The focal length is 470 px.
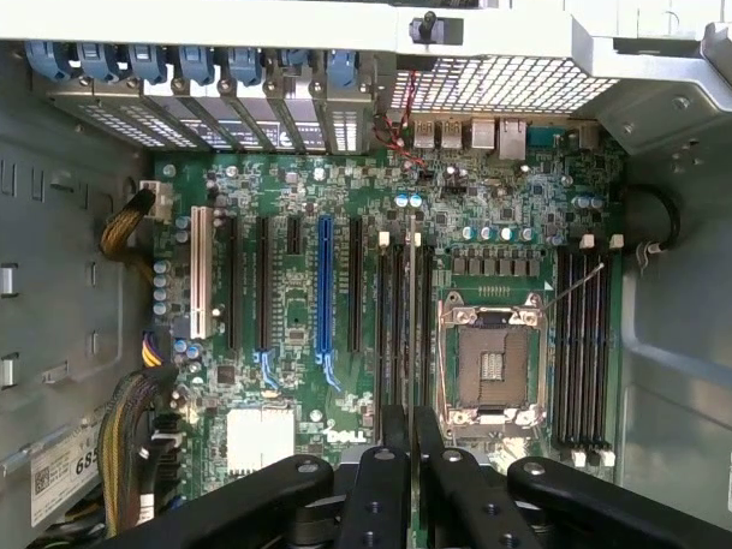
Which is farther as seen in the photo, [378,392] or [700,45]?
[378,392]

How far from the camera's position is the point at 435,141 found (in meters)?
0.316

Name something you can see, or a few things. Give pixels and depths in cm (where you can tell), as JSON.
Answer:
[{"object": "ram", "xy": [411, 297]}, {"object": "socket", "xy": [491, 367], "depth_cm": 32.5}]

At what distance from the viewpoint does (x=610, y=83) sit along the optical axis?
0.234 m

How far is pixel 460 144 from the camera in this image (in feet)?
1.006

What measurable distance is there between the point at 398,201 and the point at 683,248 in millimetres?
172

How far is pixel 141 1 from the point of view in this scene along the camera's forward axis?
0.545ft

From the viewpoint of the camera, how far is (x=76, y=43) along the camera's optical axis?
0.198 m

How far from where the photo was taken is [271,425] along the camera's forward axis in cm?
32.1

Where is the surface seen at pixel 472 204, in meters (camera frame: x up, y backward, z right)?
(0.048, -0.323, 0.073)

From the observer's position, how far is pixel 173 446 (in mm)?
314

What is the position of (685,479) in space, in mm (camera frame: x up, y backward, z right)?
(-116, -262, 181)

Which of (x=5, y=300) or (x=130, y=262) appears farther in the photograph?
(x=130, y=262)

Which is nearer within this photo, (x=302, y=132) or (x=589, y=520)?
(x=589, y=520)

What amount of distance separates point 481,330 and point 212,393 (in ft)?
0.620

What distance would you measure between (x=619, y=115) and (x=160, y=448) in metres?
0.338

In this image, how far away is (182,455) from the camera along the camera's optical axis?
32.3 cm

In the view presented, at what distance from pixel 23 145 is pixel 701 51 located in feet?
0.946
